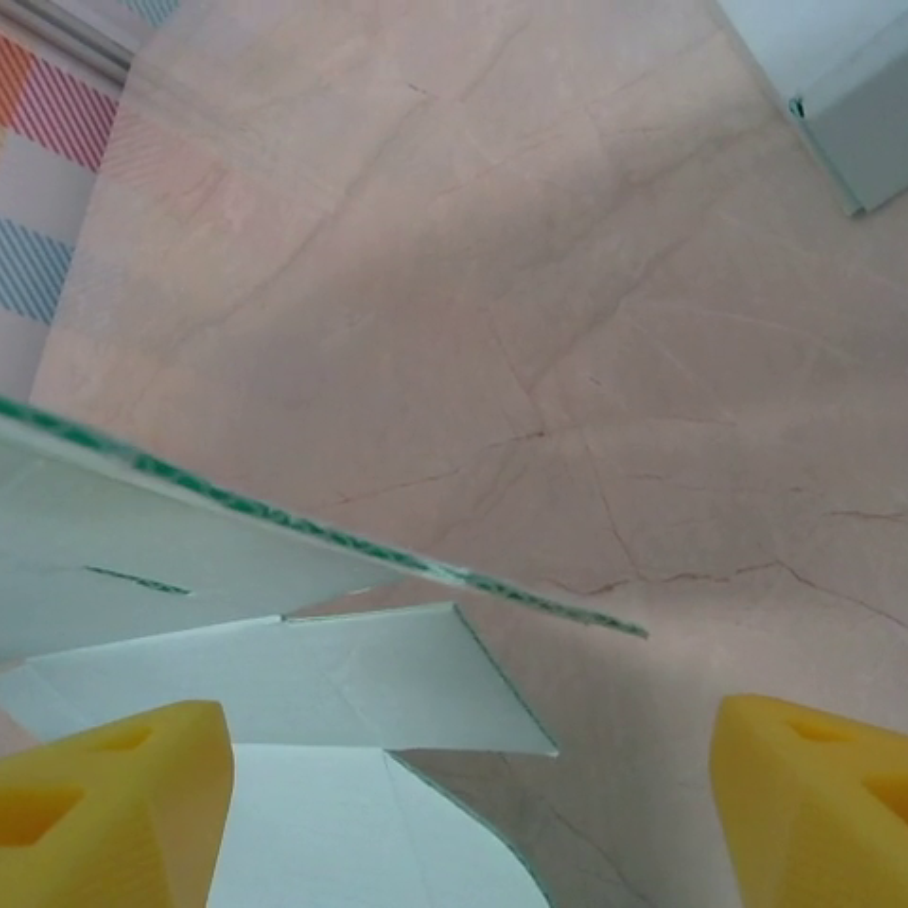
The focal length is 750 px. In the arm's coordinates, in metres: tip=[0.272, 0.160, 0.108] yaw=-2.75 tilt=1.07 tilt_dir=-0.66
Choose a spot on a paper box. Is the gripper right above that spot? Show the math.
Paper box: at (891, 86)
Spot straight below the gripper: (777, 750)
Offset right in the image ≈ 0.059 m
Offset up in the image ≈ 0.116 m
Image right, in the arm's axes = (cos(yaw), sin(yaw)) = (cos(-2.75), sin(-2.75)) = (-0.924, -0.382)
Image up, in the arm's axes = (-sin(yaw), cos(yaw)) = (0.382, -0.924)
Move = offset right * image right + offset up * image up = 0.059 * (-0.924, -0.382) + 0.116 * (0.382, -0.924) = (-0.010, -0.130) m
Goal = tip + move = (0.272, 0.160) + (-0.010, -0.130) = (0.262, 0.030) m
Length of the move = sqrt((-0.010)^2 + (-0.130)^2) = 0.130 m
Lined up (within 0.02 m)? 0.130 >= 0.02, so no
